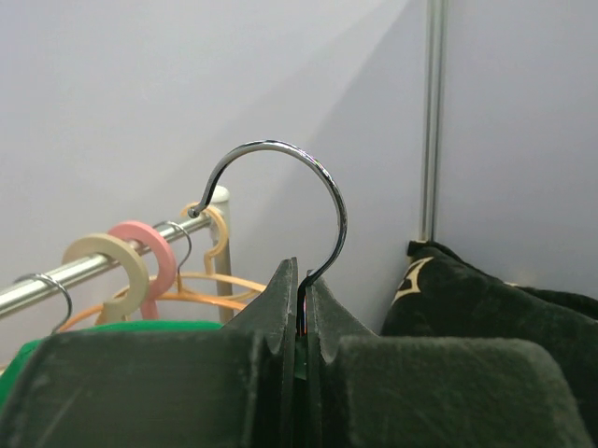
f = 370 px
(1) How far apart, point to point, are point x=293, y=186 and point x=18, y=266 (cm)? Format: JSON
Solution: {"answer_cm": 43.4}
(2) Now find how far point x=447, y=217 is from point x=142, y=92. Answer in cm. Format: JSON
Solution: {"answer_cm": 68.7}
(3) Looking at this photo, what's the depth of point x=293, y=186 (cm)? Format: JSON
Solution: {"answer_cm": 68.4}
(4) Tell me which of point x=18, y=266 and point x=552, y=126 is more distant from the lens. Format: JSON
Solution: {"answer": "point x=552, y=126"}
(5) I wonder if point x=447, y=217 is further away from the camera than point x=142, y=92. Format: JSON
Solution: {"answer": true}
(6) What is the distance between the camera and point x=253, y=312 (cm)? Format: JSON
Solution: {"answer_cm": 9.1}
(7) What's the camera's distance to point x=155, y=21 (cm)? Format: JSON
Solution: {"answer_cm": 49.9}
